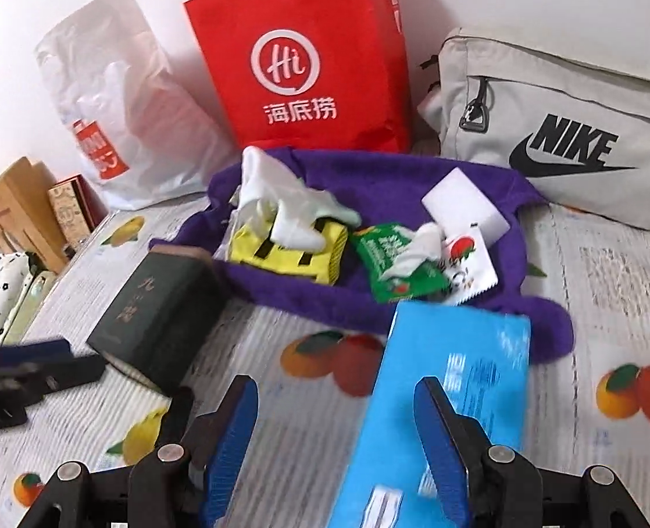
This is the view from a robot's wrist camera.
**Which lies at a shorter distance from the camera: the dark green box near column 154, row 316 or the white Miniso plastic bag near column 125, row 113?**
the dark green box

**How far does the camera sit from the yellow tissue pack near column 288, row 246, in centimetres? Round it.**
30 centimetres

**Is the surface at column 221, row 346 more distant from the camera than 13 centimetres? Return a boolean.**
true

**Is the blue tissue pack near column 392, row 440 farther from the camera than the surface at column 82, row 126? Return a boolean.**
false

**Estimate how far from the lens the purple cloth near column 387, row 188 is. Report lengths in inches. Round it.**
16 inches

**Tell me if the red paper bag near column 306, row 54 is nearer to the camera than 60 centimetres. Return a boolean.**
true

